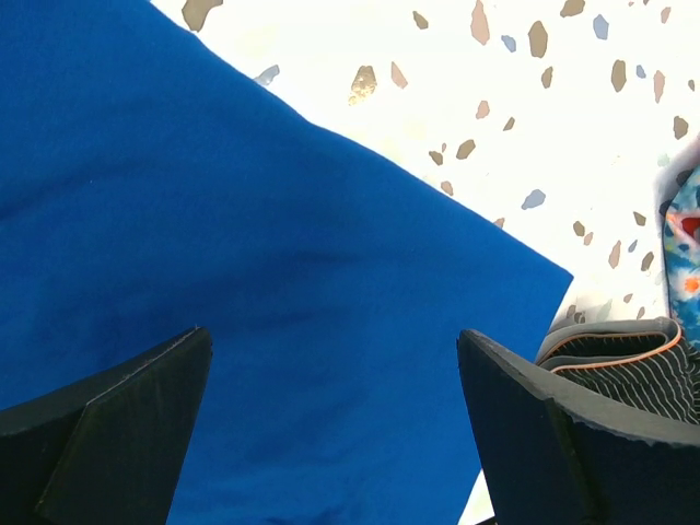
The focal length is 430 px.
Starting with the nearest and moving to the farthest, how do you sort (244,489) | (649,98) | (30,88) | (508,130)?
1. (30,88)
2. (244,489)
3. (508,130)
4. (649,98)

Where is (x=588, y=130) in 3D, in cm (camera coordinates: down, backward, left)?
(-8.5, -26.4, -14.5)

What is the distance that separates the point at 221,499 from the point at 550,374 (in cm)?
16.6

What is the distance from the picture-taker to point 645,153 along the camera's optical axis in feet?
0.95

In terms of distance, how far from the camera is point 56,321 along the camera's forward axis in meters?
0.16

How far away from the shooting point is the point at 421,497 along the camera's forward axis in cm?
23.8

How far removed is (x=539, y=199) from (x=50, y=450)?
0.857ft

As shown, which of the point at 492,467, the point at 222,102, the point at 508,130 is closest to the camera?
the point at 492,467

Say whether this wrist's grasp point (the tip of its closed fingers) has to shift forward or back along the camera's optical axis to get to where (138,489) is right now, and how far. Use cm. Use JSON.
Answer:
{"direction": "back", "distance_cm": 5.1}

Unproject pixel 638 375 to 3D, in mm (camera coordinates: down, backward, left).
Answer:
(71, -272, -182)

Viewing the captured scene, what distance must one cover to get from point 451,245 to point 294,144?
0.309ft

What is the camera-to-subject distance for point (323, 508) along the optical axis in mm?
216

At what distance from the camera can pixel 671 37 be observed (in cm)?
27.5

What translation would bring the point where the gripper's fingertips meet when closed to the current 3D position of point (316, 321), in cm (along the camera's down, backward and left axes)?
(0.1, -5.3, 1.1)

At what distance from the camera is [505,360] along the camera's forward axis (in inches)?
4.28

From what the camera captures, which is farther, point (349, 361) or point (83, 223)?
point (349, 361)

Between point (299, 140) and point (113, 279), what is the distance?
0.305ft

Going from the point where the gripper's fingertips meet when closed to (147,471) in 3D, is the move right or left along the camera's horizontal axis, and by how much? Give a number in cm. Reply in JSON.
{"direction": "left", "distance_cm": 4.2}

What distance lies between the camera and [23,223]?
0.15m

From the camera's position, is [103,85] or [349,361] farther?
[349,361]

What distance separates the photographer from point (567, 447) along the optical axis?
74 millimetres

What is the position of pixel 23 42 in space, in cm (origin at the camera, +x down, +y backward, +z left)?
(-7.2, -13.5, 10.7)

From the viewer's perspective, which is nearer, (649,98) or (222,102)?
(222,102)

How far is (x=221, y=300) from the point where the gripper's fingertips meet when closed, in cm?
6.1

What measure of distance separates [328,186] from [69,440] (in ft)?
0.46

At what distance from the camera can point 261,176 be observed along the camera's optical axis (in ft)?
0.59

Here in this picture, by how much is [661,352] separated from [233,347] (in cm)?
25.8
